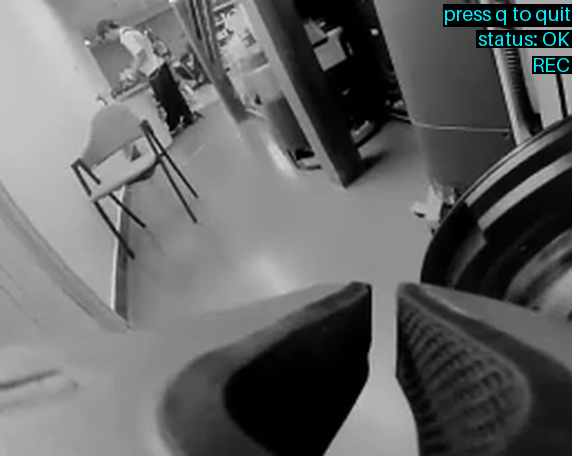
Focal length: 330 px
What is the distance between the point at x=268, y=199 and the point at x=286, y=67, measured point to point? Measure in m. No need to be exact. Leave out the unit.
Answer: 0.8
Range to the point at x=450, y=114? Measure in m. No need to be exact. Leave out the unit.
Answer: 0.7
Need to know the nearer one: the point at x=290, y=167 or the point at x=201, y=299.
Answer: point at x=201, y=299
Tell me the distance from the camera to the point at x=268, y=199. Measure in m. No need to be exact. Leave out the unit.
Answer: 1.9
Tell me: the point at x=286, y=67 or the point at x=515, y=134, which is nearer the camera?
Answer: point at x=515, y=134
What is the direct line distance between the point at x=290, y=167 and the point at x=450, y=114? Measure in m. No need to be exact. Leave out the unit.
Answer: 1.4
